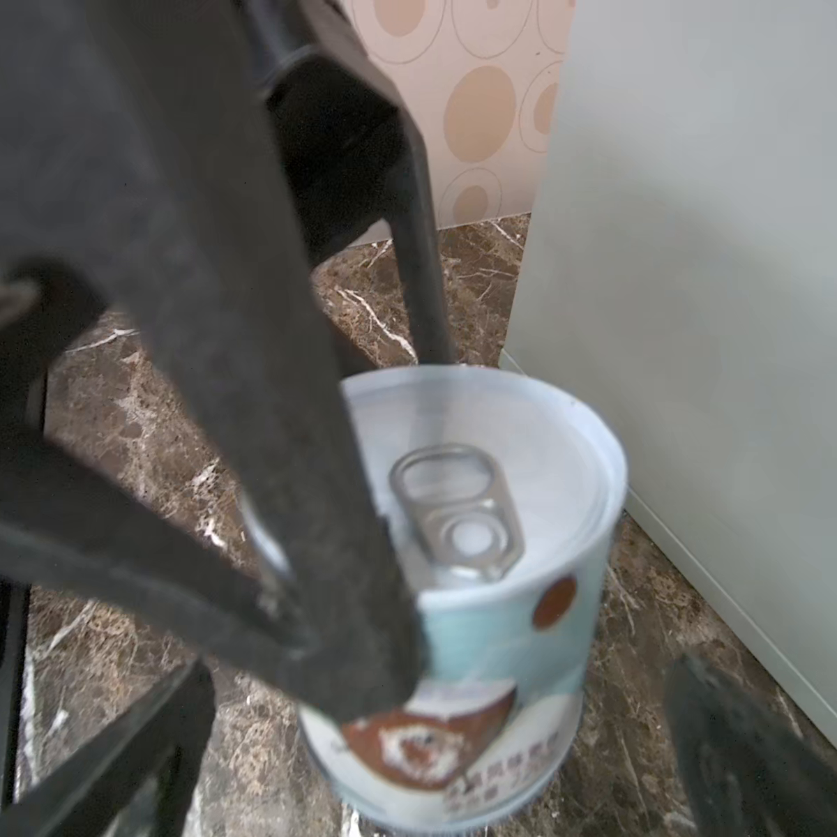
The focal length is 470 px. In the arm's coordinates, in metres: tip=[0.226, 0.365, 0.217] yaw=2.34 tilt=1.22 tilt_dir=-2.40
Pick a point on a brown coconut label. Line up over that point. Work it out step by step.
Brown coconut label: at (496, 637)
Spot straight below the gripper: (437, 680)
Error right in the image ≈ 0.006 m
Error up in the image ≈ -0.004 m
Image right, in the arm's axes = (cos(yaw), sin(yaw)) = (cos(2.34), sin(2.34)) = (-0.696, 0.718)
Image up, in the arm's axes = (-sin(yaw), cos(yaw)) = (-0.718, -0.696)
Move = error right × image right + error up × image up = 0.006 × (-0.696, 0.718) + (-0.004) × (-0.718, -0.696) = (-0.001, 0.007) m
Target = tip + move = (0.226, 0.365) + (-0.001, 0.007) = (0.225, 0.372) m
Distance to move = √((-0.001)² + 0.007²) = 0.007 m
Lined up before the move (within 0.02 m)? 0.007 < 0.02, so yes
